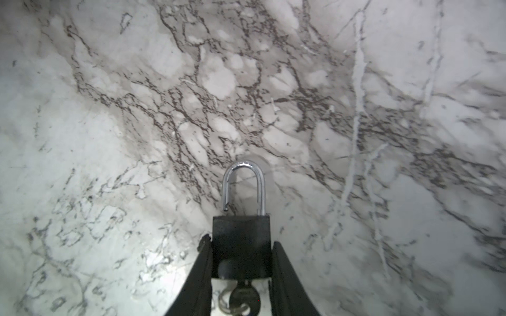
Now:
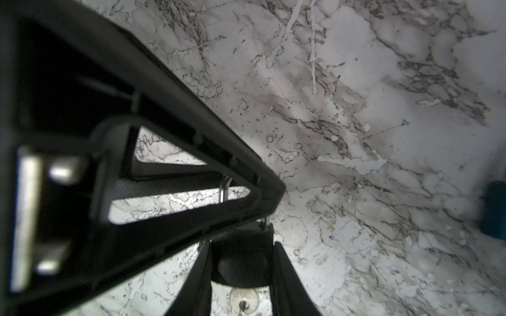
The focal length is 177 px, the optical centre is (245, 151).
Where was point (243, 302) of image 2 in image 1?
moved
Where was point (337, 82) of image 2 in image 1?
[412, 264]
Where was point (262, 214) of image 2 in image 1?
moved
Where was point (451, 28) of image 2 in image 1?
out of view
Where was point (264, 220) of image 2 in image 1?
moved
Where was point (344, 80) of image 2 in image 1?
[420, 262]
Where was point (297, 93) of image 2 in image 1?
[367, 281]
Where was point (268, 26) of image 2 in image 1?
[319, 199]
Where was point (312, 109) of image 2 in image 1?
[390, 303]
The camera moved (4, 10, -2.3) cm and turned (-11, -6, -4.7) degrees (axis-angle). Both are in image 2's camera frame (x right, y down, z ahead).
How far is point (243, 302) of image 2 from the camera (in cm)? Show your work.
In image 1: it moved, so can't triangulate
Estimated depth ≈ 8.8 cm
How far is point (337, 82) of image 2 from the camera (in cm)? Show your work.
In image 1: (412, 264)
Lens distortion: small, but non-square pixels can throw off triangulation
Estimated depth ≈ 13.0 cm
